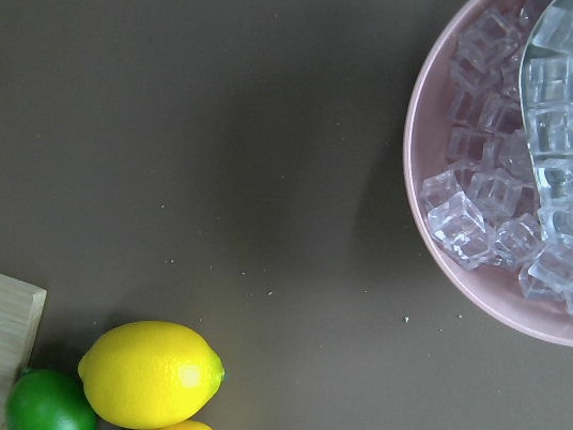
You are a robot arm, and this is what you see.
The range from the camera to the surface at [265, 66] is 342 mm.
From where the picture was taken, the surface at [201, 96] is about 347 mm away.
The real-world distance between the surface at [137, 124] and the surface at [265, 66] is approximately 99 mm.
